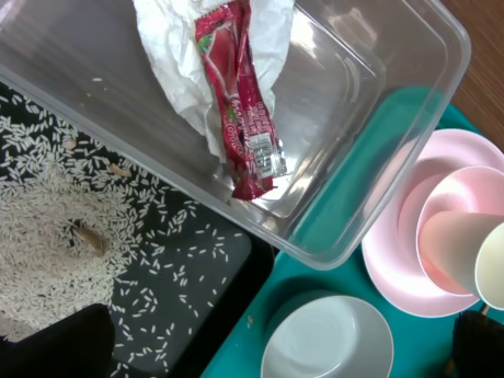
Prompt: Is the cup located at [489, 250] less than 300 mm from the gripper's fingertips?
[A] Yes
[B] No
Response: [A]

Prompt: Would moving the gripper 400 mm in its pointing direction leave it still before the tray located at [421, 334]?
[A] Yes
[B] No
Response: [B]

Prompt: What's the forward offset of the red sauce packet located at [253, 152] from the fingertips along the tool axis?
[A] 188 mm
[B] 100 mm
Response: [A]

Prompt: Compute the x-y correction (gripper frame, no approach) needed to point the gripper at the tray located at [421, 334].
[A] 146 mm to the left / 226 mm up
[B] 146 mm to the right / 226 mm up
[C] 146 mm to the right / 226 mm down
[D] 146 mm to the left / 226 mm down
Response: [C]

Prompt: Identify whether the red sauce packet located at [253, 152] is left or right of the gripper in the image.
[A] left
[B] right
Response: [A]

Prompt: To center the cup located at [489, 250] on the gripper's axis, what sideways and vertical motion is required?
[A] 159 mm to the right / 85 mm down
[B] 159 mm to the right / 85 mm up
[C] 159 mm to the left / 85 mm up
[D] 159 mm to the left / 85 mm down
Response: [A]

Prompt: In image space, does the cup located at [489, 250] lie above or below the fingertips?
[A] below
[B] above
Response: [B]

